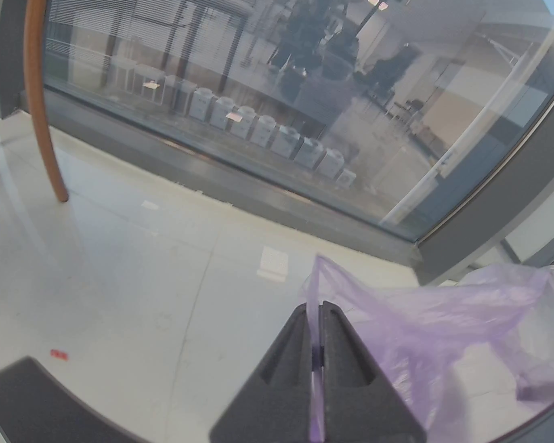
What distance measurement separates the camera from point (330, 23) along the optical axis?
0.934 ft

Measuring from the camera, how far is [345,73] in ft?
1.141

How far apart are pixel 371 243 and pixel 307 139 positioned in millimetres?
344

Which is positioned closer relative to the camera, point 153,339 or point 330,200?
point 153,339

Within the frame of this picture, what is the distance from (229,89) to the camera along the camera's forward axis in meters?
0.395

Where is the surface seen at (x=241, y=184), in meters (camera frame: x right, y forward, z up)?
(-0.085, 0.493, 0.087)

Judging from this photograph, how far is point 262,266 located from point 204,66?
439mm

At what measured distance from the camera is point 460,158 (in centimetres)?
42.2

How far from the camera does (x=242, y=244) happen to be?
0.451 m

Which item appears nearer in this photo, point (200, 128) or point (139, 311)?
point (139, 311)

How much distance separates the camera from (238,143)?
47.9 cm

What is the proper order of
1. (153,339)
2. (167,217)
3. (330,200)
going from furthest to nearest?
(330,200), (167,217), (153,339)

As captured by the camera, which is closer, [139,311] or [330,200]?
[139,311]

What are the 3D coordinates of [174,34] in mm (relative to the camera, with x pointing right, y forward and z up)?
(-232, 315, 375)

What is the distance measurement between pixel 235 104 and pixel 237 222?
26.4 centimetres

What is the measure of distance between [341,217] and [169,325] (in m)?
0.481

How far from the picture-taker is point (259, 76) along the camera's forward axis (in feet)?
1.220

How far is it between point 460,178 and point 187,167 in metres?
0.738

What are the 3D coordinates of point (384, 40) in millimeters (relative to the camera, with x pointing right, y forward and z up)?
(203, 287, 361)

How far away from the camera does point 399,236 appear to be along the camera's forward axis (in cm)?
63.2

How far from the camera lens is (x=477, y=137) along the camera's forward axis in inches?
14.60

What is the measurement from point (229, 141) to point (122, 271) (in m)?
0.352

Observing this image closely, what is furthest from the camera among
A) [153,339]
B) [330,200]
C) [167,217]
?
[330,200]
